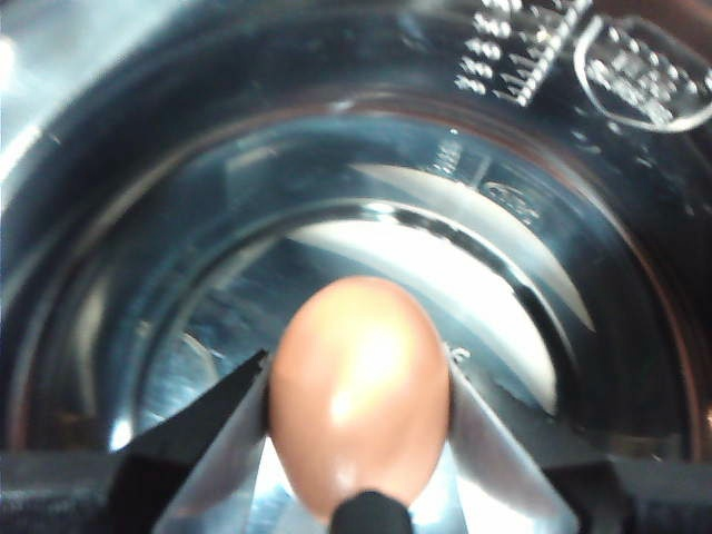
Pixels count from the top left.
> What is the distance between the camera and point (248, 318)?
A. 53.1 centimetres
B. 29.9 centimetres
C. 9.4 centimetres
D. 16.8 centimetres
D. 16.8 centimetres
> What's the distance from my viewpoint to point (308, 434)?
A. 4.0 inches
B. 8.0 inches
A. 4.0 inches
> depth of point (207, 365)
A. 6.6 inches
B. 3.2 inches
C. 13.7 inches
A. 6.6 inches
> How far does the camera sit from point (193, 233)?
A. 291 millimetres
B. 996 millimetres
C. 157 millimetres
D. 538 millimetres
C. 157 millimetres
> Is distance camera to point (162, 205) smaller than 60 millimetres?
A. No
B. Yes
A. No
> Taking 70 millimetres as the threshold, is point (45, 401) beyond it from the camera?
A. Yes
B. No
A. Yes
